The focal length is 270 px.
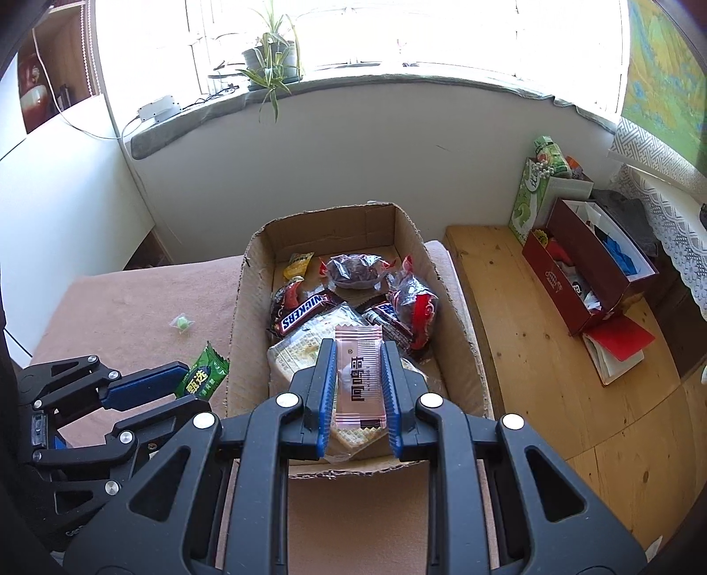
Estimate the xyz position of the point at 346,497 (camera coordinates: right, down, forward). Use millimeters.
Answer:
(-7, 166, 159)

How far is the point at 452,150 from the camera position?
612mm

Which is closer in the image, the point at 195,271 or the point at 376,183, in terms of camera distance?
the point at 195,271

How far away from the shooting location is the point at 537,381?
0.432 m

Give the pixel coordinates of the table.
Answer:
[110, 305]

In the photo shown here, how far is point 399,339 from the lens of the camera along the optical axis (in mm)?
226

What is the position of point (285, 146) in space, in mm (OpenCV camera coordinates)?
(-173, -328, 603)

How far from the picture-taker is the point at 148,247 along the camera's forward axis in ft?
2.566

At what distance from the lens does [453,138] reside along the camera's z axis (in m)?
0.588

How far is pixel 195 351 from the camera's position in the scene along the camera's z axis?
0.862ft

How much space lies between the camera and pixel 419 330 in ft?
0.712

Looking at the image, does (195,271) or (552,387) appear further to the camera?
(552,387)

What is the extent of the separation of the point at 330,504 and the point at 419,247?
242 mm

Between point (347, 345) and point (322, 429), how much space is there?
5.7cm

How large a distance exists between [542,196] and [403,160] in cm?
38.1

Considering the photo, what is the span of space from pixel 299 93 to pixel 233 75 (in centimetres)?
60.1

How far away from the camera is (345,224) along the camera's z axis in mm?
322

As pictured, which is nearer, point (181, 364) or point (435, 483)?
point (435, 483)
